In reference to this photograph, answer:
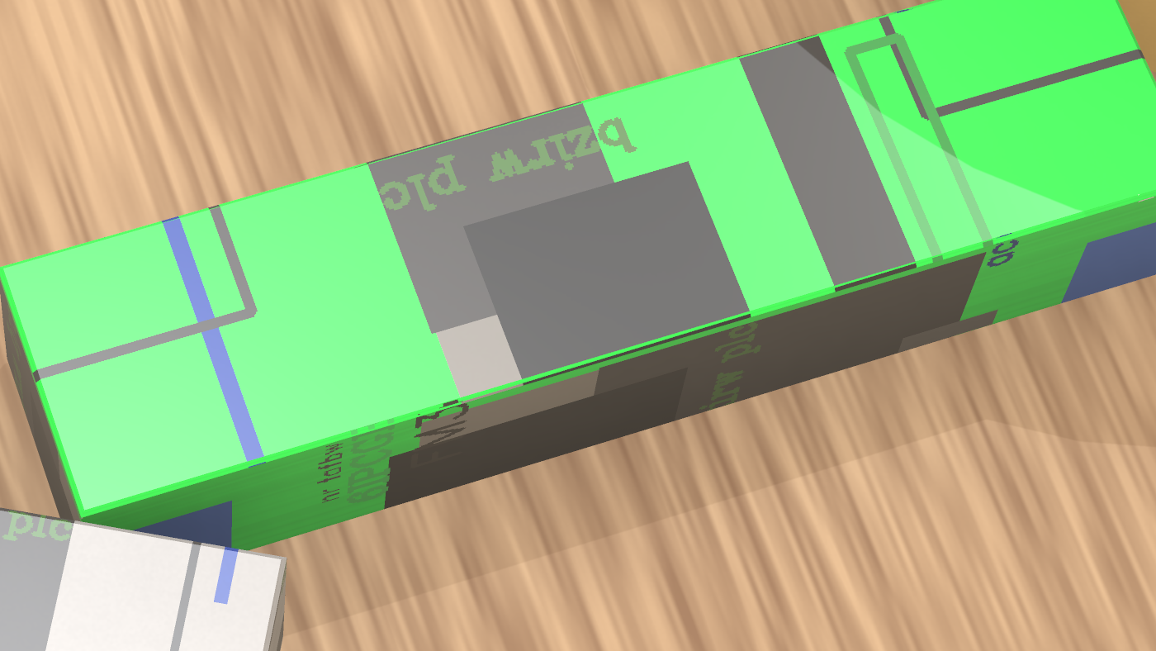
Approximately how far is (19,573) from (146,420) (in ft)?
0.11

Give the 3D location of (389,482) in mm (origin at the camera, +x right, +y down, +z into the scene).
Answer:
(-31, 26, 697)

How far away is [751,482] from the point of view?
0.72 m

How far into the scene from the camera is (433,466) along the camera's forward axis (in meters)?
0.70

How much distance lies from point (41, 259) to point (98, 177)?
0.05m

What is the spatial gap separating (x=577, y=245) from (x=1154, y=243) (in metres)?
0.10

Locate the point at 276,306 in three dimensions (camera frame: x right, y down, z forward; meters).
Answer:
(-0.049, -0.003, 0.681)

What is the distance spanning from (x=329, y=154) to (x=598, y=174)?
0.06 metres

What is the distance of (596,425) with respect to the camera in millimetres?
708

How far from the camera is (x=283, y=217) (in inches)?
27.08

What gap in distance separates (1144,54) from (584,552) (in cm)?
14.0

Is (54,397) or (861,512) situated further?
(861,512)

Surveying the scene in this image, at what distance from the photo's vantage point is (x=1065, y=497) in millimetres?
720

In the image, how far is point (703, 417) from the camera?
72.1cm

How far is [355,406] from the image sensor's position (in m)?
0.68

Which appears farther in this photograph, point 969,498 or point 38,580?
point 969,498

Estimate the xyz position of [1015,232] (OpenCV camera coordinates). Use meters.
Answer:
(0.073, -0.015, 0.698)

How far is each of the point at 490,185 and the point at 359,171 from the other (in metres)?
0.02

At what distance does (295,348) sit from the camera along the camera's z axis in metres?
0.68

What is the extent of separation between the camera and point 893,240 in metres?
0.69

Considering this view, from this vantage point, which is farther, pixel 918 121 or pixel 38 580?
pixel 918 121
